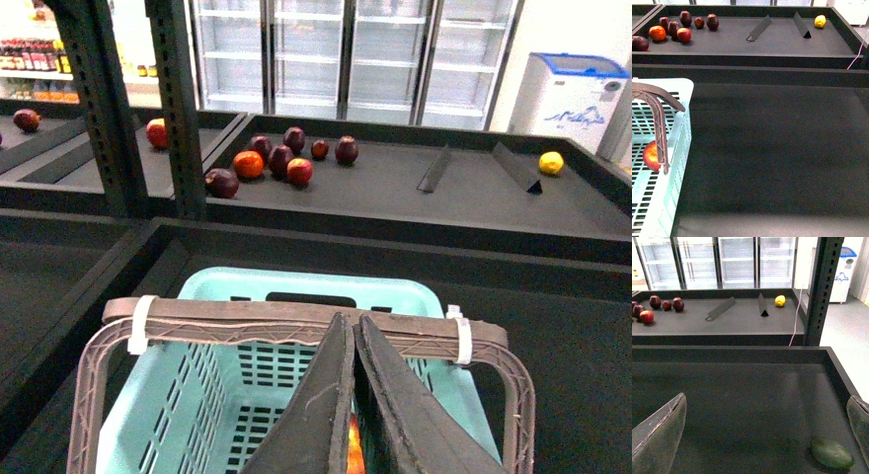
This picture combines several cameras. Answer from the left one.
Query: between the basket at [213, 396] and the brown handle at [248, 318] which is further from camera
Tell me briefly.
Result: Looks like the basket.
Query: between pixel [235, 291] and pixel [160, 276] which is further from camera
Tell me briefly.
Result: Looks like pixel [160, 276].
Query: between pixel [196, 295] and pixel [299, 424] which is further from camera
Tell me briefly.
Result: Looks like pixel [196, 295].
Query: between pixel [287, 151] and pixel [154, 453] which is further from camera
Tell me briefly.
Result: Looks like pixel [287, 151].
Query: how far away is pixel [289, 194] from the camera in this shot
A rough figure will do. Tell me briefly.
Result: Roughly 1.13 meters from the viewpoint.
